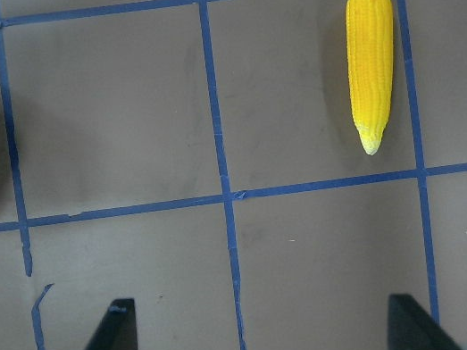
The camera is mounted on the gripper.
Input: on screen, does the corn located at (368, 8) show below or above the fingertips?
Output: above
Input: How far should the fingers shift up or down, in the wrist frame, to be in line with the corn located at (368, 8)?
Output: 18.7 centimeters up
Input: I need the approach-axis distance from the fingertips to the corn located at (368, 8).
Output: 31.0 centimeters
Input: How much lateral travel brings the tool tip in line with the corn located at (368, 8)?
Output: 13.6 centimeters to the right
